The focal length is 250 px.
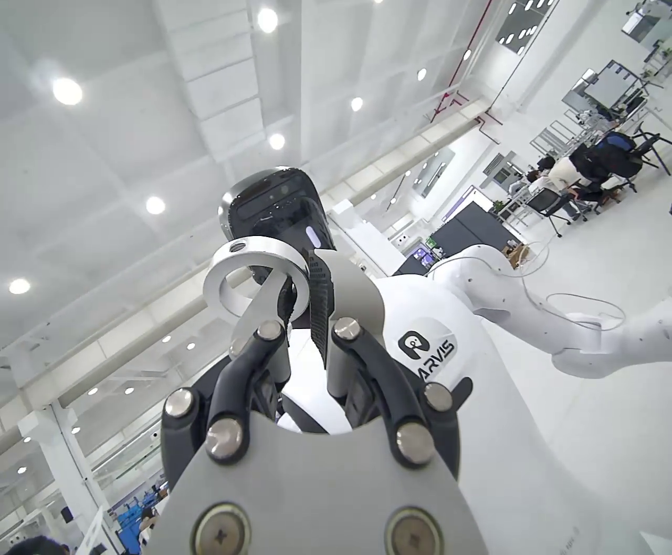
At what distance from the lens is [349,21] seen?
276.2cm

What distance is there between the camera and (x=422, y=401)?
7.1 centimetres

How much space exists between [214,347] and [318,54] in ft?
18.293

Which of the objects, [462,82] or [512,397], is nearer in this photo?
[512,397]

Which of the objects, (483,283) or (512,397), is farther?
(483,283)

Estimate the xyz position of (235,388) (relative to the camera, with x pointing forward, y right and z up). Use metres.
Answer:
(0.069, -0.025, -0.032)

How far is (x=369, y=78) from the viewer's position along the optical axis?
11.763ft

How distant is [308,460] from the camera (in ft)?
0.181

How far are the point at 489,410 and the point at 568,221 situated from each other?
552.4cm

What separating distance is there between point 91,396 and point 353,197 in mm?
5650

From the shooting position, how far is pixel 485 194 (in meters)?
5.782

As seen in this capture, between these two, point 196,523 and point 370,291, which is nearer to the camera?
point 196,523

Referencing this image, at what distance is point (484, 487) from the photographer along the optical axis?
0.841 ft

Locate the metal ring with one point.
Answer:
[262, 252]

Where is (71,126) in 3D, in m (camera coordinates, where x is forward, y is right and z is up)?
(2.010, -2.176, 1.259)

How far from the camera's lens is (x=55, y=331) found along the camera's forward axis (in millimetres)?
3284

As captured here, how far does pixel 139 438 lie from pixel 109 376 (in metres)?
2.363

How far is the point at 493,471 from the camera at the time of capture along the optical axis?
26.4 centimetres
